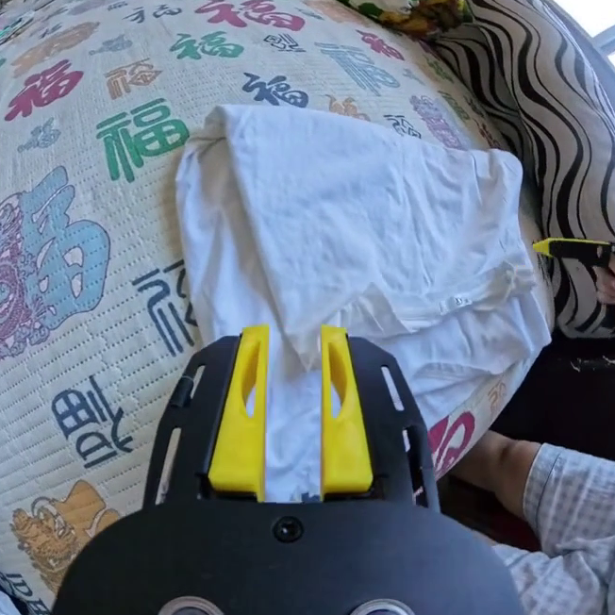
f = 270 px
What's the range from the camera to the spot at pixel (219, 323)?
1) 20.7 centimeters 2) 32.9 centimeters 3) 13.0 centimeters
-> 1
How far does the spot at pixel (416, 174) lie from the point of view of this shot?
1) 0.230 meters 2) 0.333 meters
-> 2
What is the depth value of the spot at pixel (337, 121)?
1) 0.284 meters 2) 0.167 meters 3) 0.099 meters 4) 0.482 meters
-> 1
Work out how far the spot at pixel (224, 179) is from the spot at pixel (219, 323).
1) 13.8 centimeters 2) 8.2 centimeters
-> 1
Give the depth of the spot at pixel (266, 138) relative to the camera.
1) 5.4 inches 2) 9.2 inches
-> 2
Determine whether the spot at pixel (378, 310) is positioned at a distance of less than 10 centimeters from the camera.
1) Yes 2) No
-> 2
